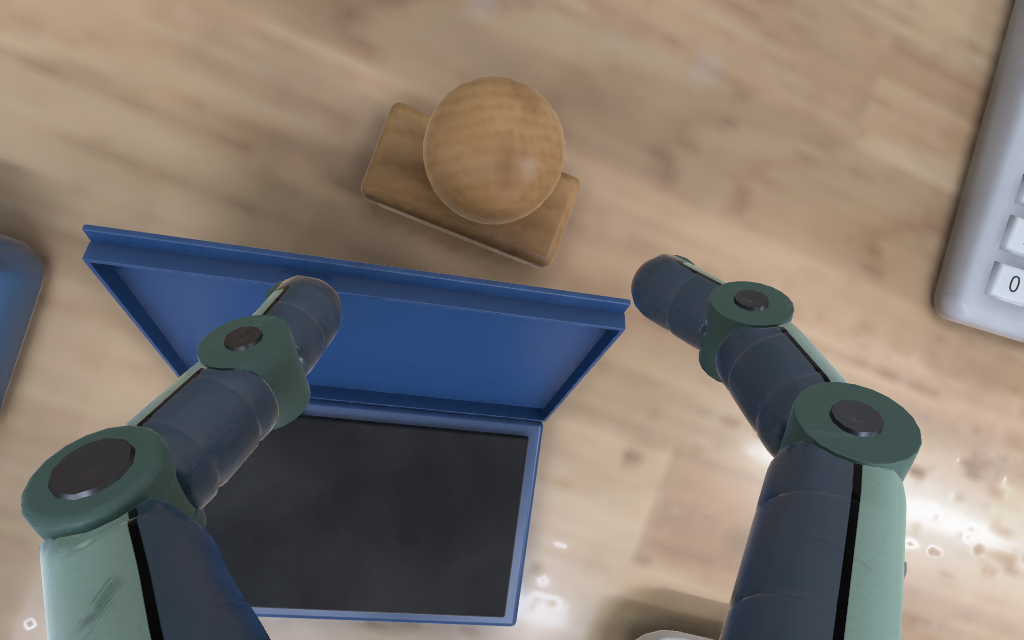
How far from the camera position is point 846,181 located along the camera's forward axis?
0.213 metres

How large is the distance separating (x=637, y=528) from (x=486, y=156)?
0.489 feet

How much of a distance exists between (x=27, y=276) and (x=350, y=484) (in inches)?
4.20

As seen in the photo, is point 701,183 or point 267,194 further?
point 701,183

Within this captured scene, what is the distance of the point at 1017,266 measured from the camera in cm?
21.2

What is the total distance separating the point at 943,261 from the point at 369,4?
0.224 metres

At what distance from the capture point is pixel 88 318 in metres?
0.176

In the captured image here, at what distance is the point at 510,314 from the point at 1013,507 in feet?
0.789

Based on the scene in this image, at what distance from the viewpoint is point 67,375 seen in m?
0.176

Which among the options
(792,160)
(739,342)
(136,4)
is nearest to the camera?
(739,342)

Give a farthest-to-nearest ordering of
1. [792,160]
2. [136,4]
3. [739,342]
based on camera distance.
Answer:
1. [792,160]
2. [136,4]
3. [739,342]

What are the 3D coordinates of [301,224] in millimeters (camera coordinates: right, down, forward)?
(-66, -30, 184)

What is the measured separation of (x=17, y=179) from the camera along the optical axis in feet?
0.560

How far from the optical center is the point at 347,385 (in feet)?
0.587

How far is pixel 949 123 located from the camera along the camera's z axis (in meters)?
0.219

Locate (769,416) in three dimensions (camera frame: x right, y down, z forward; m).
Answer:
(0.029, 0.011, 0.065)

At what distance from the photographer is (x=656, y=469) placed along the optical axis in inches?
8.19

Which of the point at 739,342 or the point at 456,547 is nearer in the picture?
the point at 739,342

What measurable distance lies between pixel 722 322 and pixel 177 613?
2.57 inches

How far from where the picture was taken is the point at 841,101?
21.1 cm

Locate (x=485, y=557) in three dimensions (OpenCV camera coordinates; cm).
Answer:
(-0.9, 7.6, 18.8)

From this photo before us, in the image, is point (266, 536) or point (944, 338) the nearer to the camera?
point (266, 536)

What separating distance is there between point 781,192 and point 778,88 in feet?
0.120
